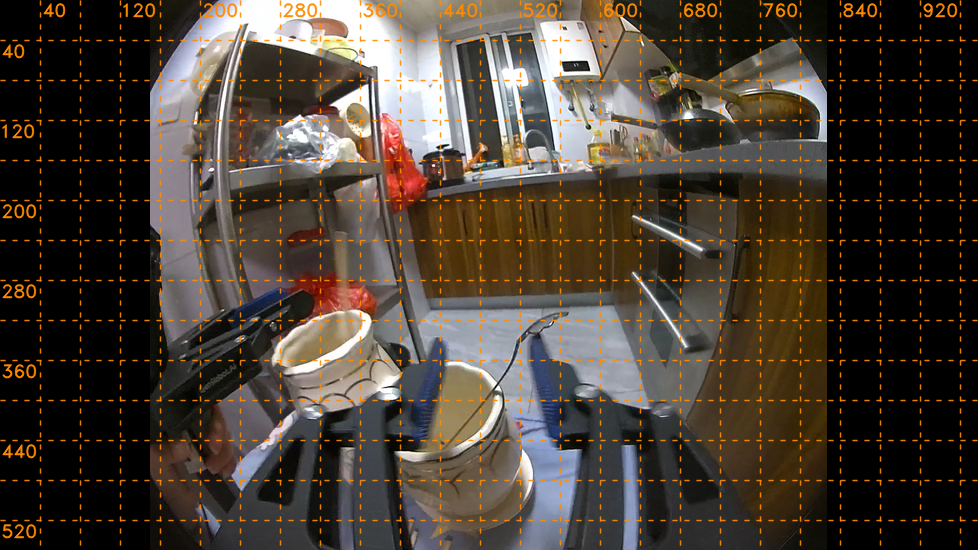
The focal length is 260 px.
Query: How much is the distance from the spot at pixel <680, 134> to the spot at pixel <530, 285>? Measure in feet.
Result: 3.8ft.
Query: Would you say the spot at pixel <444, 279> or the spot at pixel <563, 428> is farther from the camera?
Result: The spot at pixel <444, 279>.
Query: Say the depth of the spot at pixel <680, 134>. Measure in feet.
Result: 2.0ft.
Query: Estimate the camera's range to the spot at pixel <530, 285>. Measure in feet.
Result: 5.0ft.
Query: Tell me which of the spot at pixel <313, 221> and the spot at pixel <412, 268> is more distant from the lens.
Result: The spot at pixel <412, 268>.
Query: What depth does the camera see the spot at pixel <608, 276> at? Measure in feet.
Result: 4.6ft.
